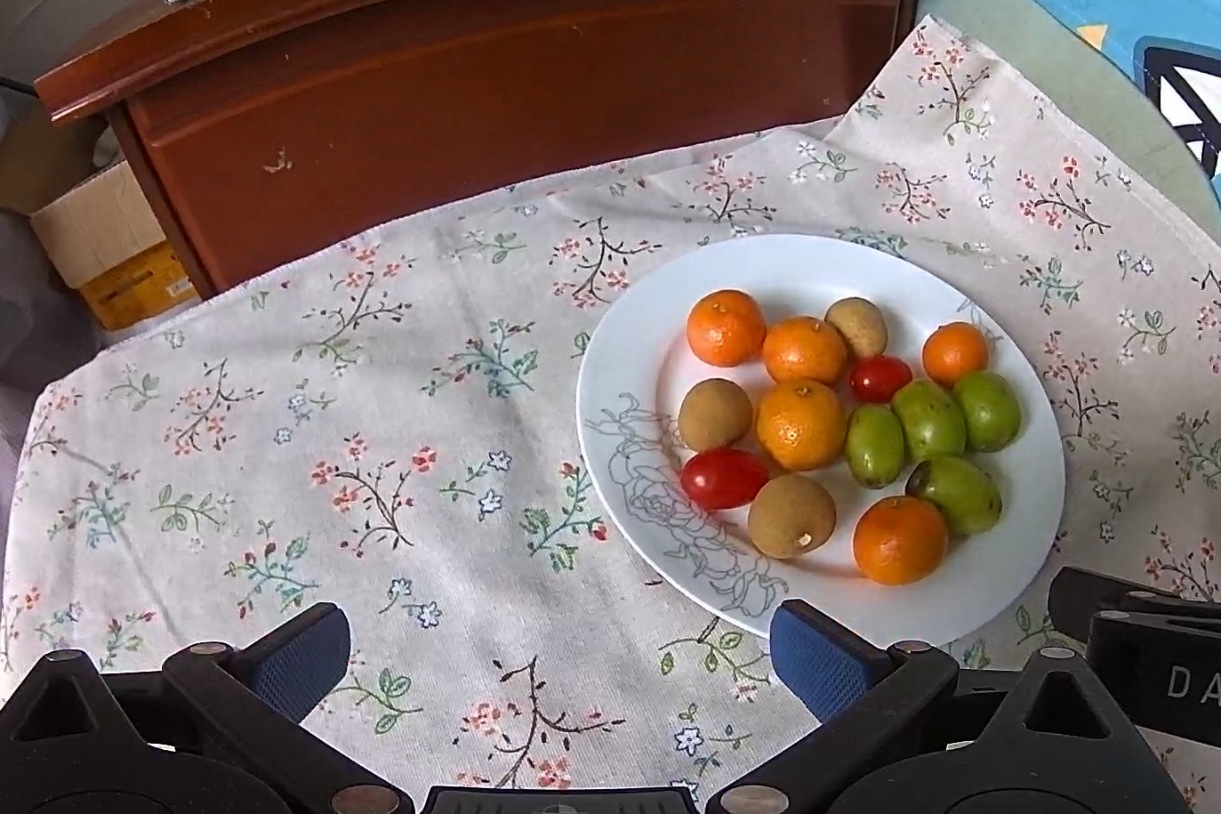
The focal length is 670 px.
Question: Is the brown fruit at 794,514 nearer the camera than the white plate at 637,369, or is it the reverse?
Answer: The brown fruit.

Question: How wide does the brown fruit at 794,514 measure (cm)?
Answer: 3.0 centimeters.

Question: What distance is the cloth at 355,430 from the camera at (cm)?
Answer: 27.4 centimeters.

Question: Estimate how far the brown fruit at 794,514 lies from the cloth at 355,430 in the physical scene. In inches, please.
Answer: 7.1 inches.

